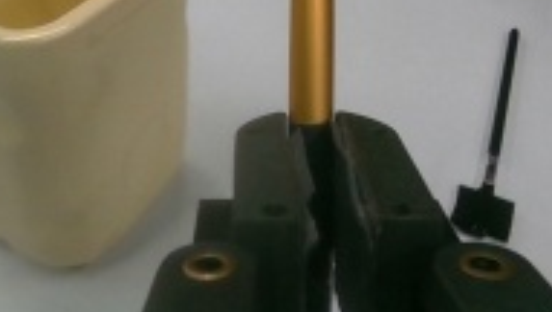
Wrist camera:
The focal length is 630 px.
What's the distance to the spot at (27,270) from the camera position in centimetres? 22.7 cm
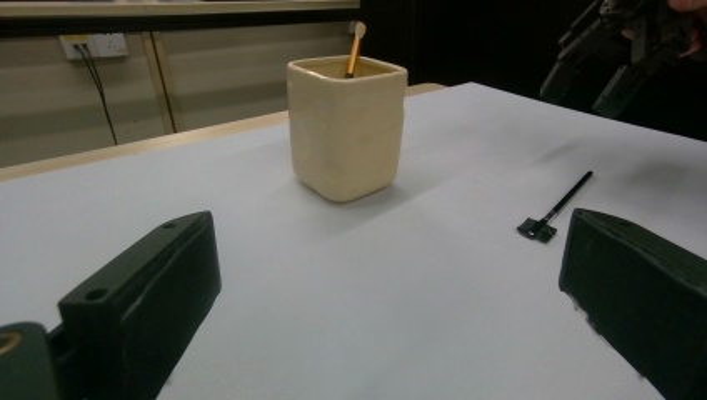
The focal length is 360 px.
What's the distance to the spot at (371,80) from the camera position in centimetres? 26.9 cm
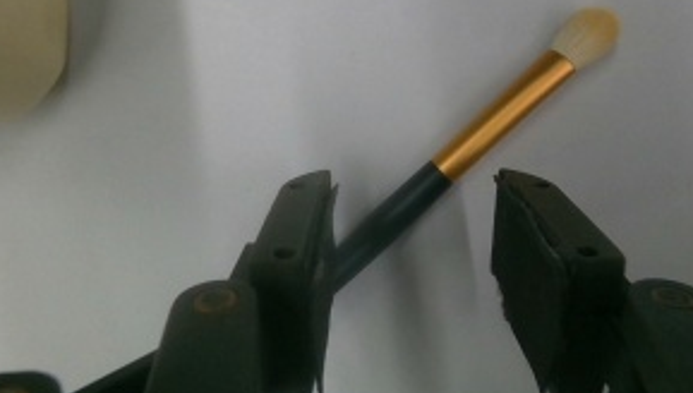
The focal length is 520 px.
What's the distance to the spot at (68,348) from the camera position in centimetres? 13.1 cm
